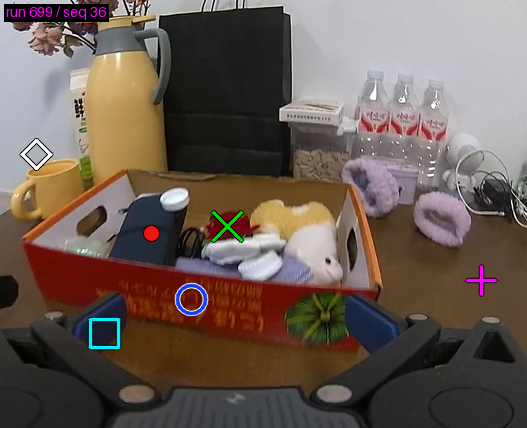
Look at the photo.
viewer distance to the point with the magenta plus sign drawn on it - 35.2 cm.
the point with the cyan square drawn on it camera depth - 10.2 cm.
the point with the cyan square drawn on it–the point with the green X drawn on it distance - 23.5 cm.
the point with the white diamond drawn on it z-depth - 86.5 cm.
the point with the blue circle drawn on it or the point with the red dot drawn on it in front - The point with the blue circle drawn on it.
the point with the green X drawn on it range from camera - 33.5 cm.
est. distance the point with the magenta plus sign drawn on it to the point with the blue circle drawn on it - 34.6 cm.
